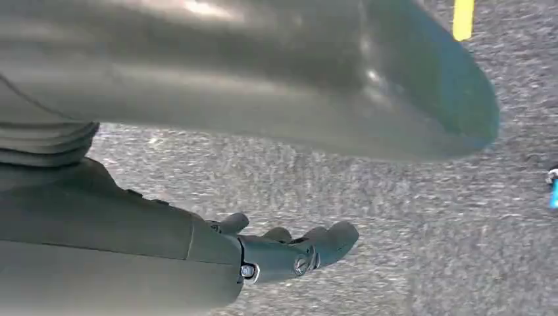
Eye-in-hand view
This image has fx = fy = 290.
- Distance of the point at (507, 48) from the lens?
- 627 mm
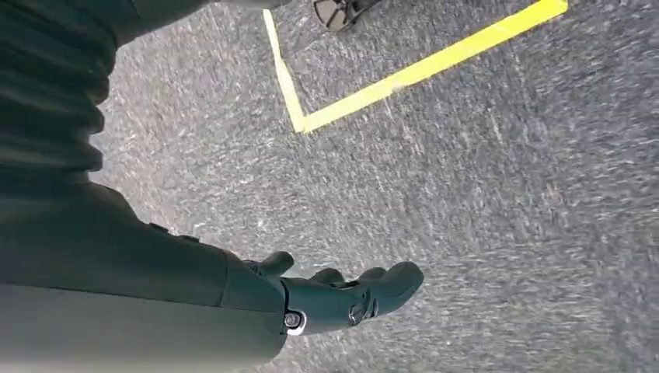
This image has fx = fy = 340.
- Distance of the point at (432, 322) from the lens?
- 807 mm
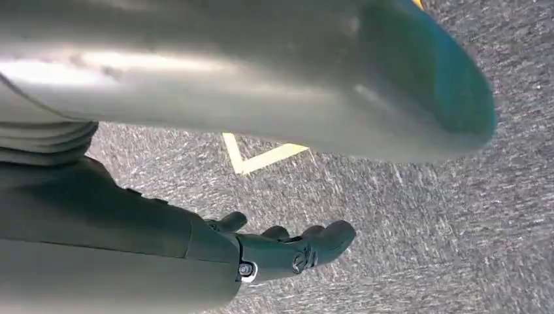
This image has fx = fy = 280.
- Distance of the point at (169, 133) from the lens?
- 902 mm
